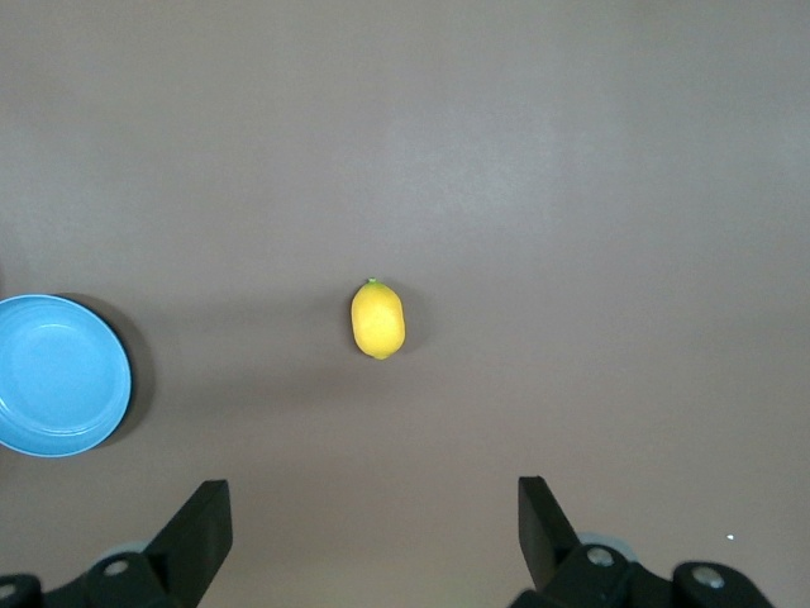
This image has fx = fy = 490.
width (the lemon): 58 mm
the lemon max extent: 91 mm
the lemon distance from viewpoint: 533 mm
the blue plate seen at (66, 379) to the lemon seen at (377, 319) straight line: 394 mm
